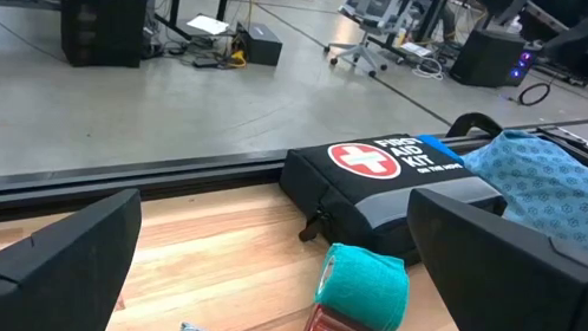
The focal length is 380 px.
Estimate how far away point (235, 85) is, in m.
2.831
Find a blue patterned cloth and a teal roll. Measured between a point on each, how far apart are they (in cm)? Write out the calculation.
Blue patterned cloth: at (561, 196), depth ≈ 40.8 cm
Teal roll: at (364, 285), depth ≈ 25.1 cm
Difference in the image plane ≈ 26.5 cm
Depth difference = 40.8 − 25.1 = 15.7 cm
Distance = √(difference in the image plane² + depth difference²) = √(26.5² + 15.7²) = 30.8 cm
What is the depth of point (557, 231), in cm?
40.6
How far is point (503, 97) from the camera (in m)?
4.027
